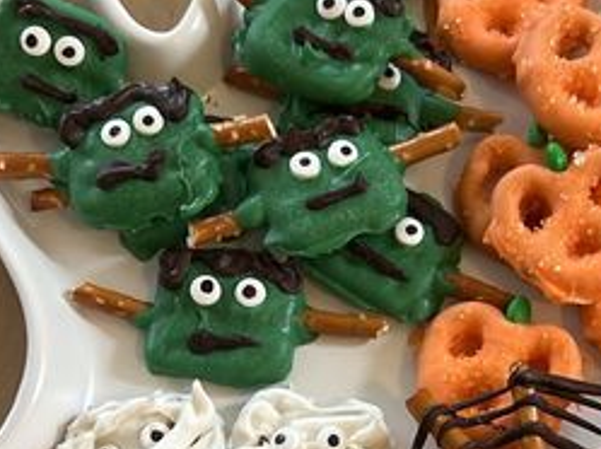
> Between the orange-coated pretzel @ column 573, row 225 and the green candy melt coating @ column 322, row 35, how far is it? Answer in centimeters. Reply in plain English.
Estimated: 9.1 centimeters.
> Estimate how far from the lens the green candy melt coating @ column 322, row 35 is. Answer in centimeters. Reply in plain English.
I'd estimate 62.1 centimeters.
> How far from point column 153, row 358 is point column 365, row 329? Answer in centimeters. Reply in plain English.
Around 6.1 centimeters.
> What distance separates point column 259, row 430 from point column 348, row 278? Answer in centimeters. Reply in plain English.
My estimate is 5.2 centimeters.
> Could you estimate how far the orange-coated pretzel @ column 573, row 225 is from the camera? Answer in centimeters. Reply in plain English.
It's roughly 61.1 centimeters from the lens.
